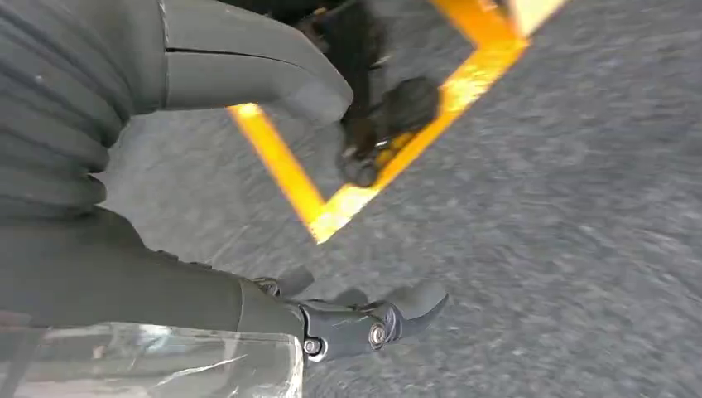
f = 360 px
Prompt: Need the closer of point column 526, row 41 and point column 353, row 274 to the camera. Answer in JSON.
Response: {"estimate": "point column 526, row 41"}

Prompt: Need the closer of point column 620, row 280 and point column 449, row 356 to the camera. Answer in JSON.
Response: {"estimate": "point column 620, row 280"}

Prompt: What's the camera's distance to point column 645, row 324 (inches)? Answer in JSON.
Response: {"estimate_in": 20.1}

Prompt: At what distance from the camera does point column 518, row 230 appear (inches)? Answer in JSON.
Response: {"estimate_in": 22.9}

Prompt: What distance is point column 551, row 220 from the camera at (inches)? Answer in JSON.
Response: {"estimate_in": 22.1}

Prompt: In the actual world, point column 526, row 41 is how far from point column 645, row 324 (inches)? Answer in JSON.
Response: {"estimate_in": 18.1}

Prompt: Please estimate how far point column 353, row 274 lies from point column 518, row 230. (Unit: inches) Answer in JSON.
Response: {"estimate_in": 12.2}

